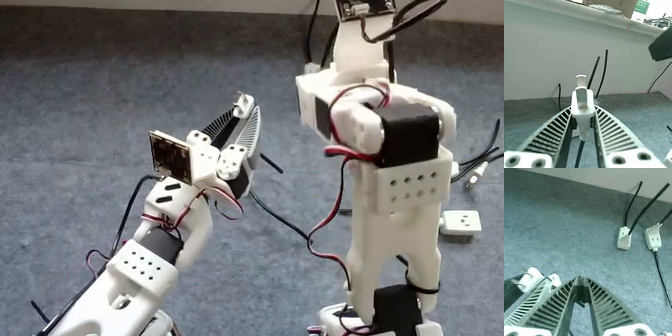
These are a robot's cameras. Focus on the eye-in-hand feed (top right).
* **camera range to the white plug at pixel 581,103:** 11.4 centimetres.
* **depth at the spot at 548,138:** 9.1 centimetres.
* **depth to the spot at 505,67:** 38.1 centimetres.
* **measured depth of the spot at 572,53:** 44.1 centimetres.
* **depth at the spot at 556,127:** 10.1 centimetres.
